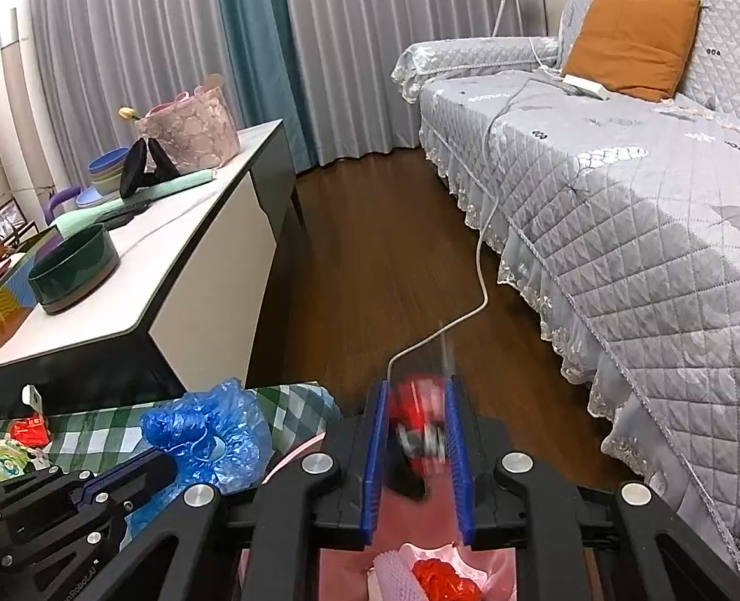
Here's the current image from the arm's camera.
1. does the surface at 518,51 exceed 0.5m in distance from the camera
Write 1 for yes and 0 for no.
1
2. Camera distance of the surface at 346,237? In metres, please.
1.321
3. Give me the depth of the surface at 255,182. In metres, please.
0.827
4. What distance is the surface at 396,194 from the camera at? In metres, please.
1.555
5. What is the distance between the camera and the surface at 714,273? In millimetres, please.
238
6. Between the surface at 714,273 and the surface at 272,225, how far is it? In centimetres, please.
89.2
